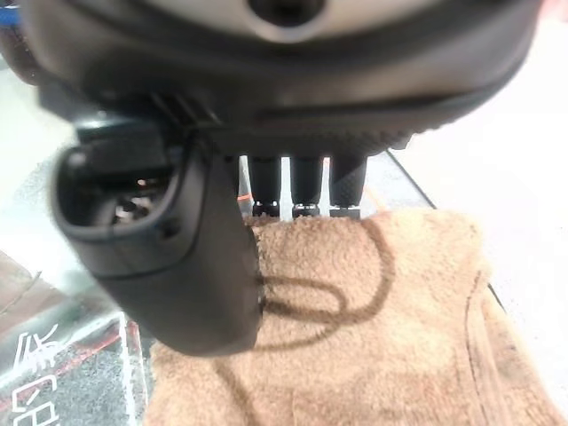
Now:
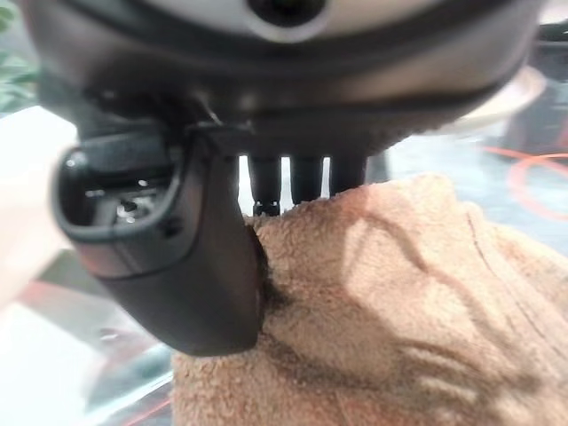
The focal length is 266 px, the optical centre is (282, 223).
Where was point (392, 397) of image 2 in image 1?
out of view
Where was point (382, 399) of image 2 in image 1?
out of view
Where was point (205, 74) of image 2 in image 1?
on the gripper
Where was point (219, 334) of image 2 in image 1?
on the gripper
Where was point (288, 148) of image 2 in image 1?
on the gripper
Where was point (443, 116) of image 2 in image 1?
on the gripper
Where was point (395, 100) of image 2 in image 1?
on the gripper
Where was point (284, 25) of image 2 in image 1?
on the gripper
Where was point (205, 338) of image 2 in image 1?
on the gripper
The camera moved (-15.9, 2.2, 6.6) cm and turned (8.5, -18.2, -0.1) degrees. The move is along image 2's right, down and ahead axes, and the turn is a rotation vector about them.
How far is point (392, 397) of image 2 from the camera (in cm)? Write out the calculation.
In image 1: out of view, so can't triangulate
Depth by eye ≈ 9.0 cm
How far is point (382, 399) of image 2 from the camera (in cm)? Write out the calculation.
In image 1: out of view, so can't triangulate
Depth by eye ≈ 8.9 cm
